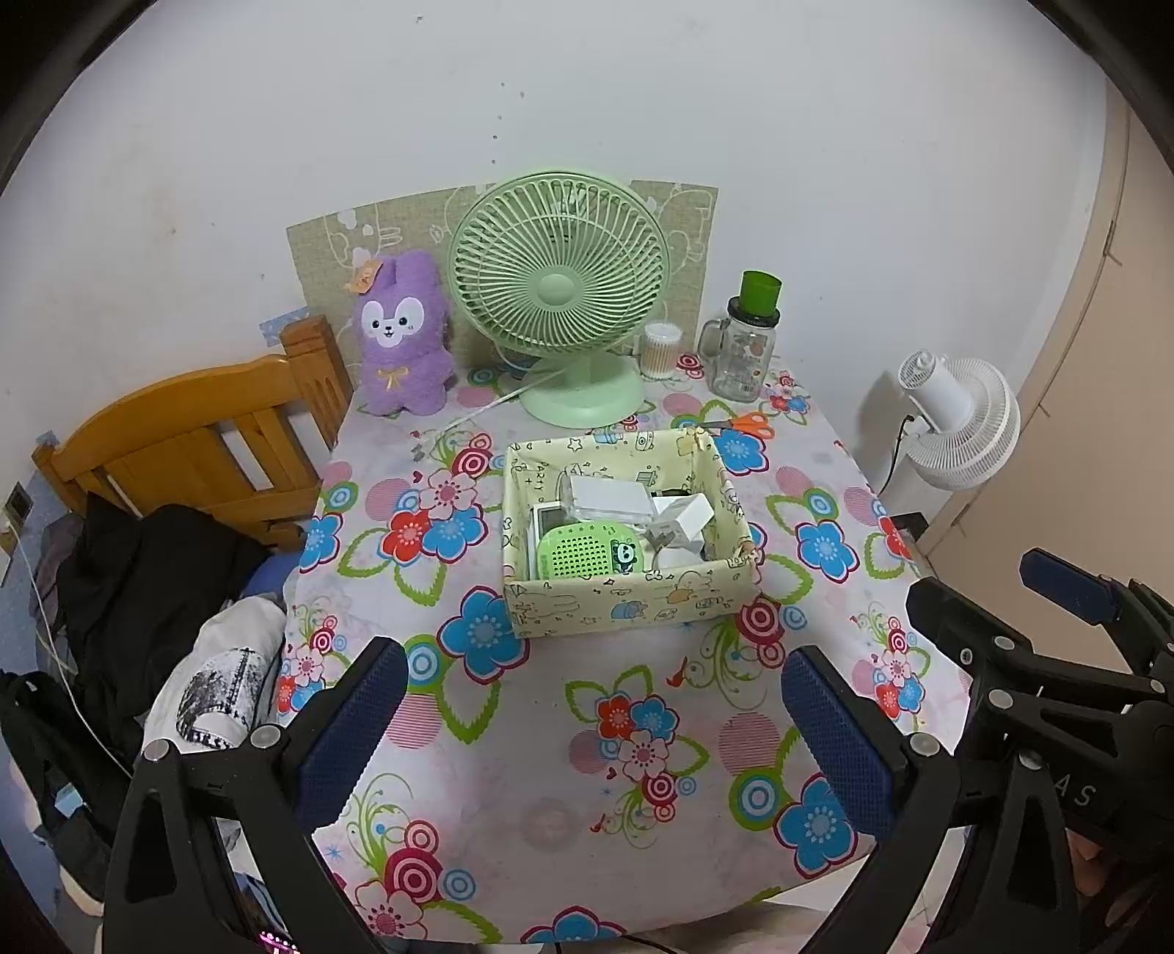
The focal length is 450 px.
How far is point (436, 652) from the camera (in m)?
0.376
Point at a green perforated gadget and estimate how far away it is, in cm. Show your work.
Position in the image: (593, 548)
Edges: (537, 553), (639, 544)
Size in pixels = √((639 - 537)² + (553 - 544)²) = 102 px
Real size ≈ 8.8 cm
Depth = focal length × real size / size in pixels = 450 × 8.8 / 102 = 38.8 cm
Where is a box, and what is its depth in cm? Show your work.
Position in the image: (658, 459)
Edges: (617, 434), (635, 626)
Size in pixels = √((635 - 617)² + (626 - 434)²) = 193 px
Real size ≈ 17.4 cm
Depth = focal length × real size / size in pixels = 450 × 17.4 / 193 = 40.6 cm
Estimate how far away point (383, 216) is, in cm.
44.7
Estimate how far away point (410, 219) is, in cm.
46.0
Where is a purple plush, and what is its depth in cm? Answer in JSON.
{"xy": [401, 312], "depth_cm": 49.4}
